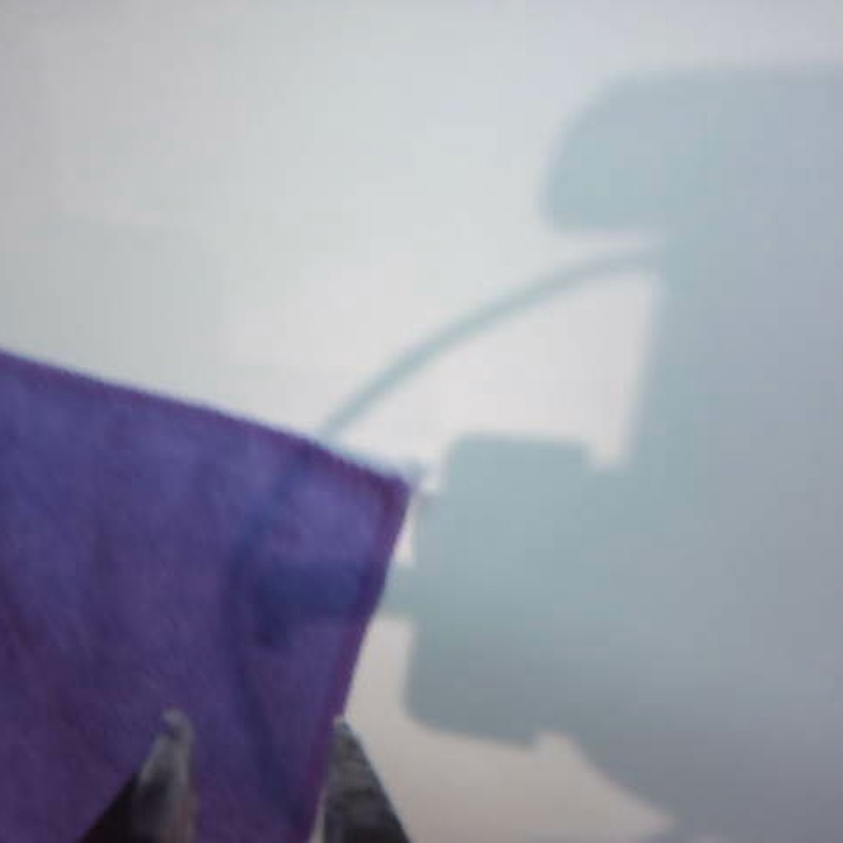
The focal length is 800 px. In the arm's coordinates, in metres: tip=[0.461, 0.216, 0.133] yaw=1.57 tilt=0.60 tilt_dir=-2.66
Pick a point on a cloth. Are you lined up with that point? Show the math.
Cloth: at (30, 561)
Spot straight below the gripper: (419, 580)
Error right in the picture ≈ -0.092 m
Error up in the picture ≈ 0.000 m
Picture right, in the arm's axes = (cos(yaw), sin(yaw)) = (cos(1.57), sin(1.57)) = (0.001, 1.000)
Picture up, in the arm's axes = (-sin(yaw), cos(yaw)) = (-1.000, 0.001)
Move = error right × picture right + error up × picture up = -0.092 × (0.001, 1.000) + 0.000 × (-1.000, 0.001) = (0.000, -0.092) m
Goal = tip + move = (0.461, 0.216) + (0.000, -0.092) = (0.461, 0.124) m
Length of the move = √(0.000² + (-0.092)²) = 0.092 m
Lined up (within 0.02 m)? 0.092 ≥ 0.02, so no
